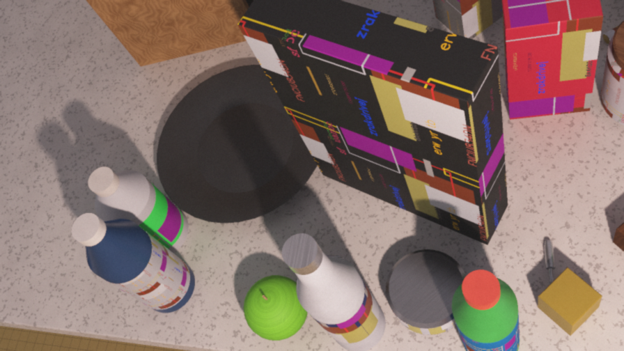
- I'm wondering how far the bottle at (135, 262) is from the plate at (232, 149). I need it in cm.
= 23.7
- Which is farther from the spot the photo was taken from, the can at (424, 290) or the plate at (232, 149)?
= plate
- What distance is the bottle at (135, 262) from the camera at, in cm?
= 73.1
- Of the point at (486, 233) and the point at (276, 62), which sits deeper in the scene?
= point at (486, 233)
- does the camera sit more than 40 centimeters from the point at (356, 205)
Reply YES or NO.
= YES
